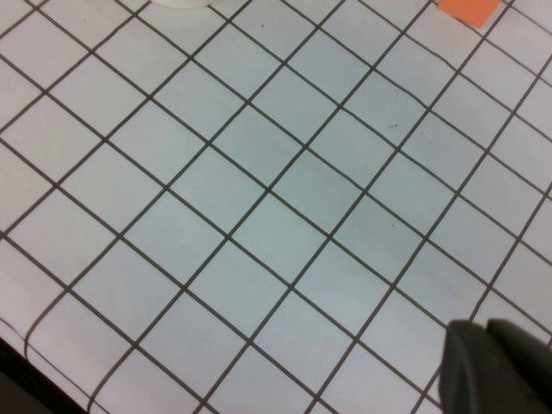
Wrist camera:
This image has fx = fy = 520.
Operator: Let me know the depth of the spot at pixel (320, 153). Round it.
Robot: about 34 cm
Operator: Looking at this photo, what's the depth of the spot at pixel (243, 295)? Round it.
Robot: about 31 cm
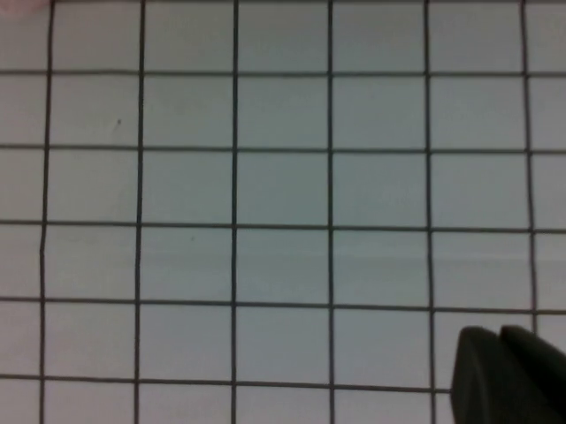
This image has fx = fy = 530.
Operator: Let me know the depth of the spot at pixel (536, 163). Round it.
Robot: about 32 cm
Operator: Looking at this photo, what's the depth of the spot at pixel (317, 81)? Round it.
Robot: about 33 cm
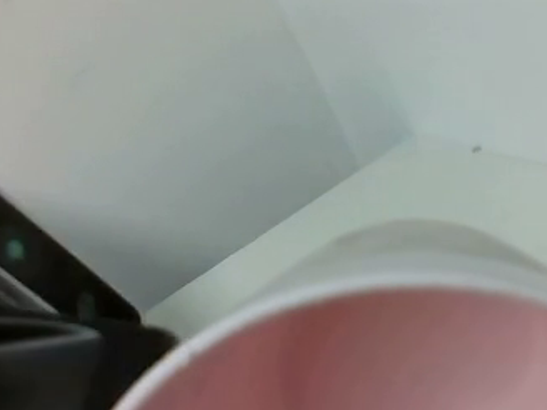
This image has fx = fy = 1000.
Operator: Let me know the depth of the spot at pixel (19, 149). Round it.
Robot: about 119 cm
Operator: Looking at this photo, what's the depth of the spot at pixel (252, 0)? Round it.
Robot: about 128 cm
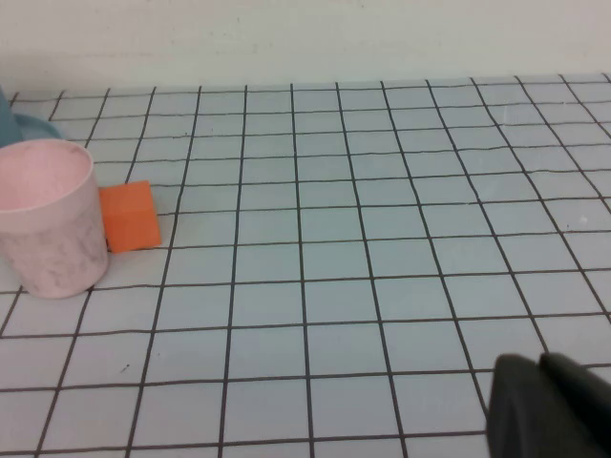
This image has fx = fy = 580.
Operator: Let me know the depth of the spot at pixel (143, 430). Round it.
Robot: about 32 cm
Operator: Looking at this photo, what's the depth of the spot at pixel (513, 439)? Round it.
Robot: about 10 cm
